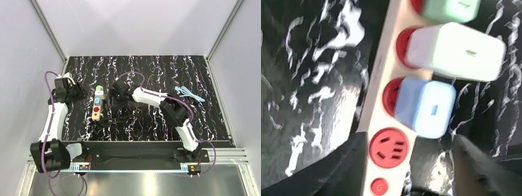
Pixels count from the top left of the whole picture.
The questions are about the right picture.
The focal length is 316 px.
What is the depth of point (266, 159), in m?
0.264
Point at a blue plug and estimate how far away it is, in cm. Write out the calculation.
Pixel: (426, 107)
Edge pixels: (417, 134), (430, 80)
Apparent span = sqrt((430 - 417)^2 + (134 - 80)^2) = 56 px
Actual span ≈ 4.2 cm
Depth = focal length * actual span / apparent span = 316 * 4.2 / 56 = 23.7 cm
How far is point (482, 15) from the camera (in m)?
0.332
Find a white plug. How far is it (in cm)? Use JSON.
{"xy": [456, 51], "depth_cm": 22.2}
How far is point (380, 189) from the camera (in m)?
0.277
